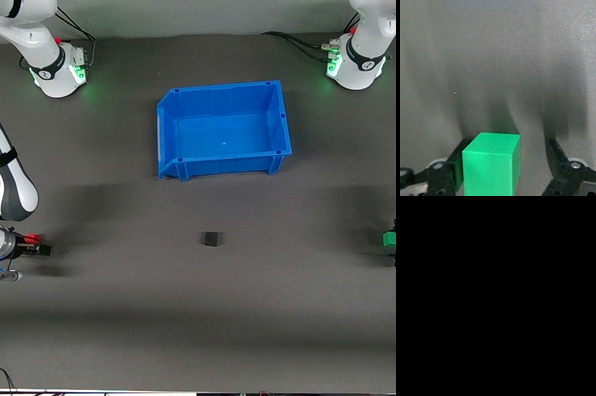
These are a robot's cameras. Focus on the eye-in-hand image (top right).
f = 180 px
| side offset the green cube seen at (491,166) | 1.0 centimeters to the left |
